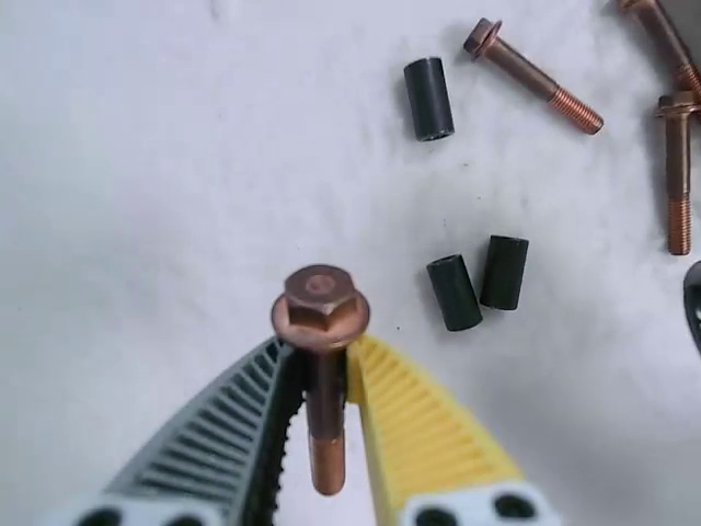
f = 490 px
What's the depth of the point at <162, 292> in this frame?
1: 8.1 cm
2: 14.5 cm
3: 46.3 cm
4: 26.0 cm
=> 4
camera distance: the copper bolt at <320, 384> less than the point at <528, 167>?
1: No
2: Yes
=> 2
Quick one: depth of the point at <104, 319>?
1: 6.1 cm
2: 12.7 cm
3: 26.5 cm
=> 3
